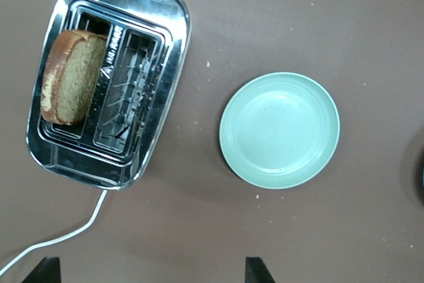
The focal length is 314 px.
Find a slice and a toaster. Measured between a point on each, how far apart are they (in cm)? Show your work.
Slice: at (72, 78), depth: about 33.2 cm
Toaster: at (155, 69), depth: about 34.7 cm
Gap across the image: about 8.9 cm
Depth gap = 34.7 - 33.2 = 1.5 cm
Total distance = sqrt(gap across the image^2 + depth gap^2) = sqrt(8.9^2 + 1.5^2) = 9.0 cm
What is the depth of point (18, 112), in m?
0.548
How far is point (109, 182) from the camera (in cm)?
38.2
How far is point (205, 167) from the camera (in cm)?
56.3
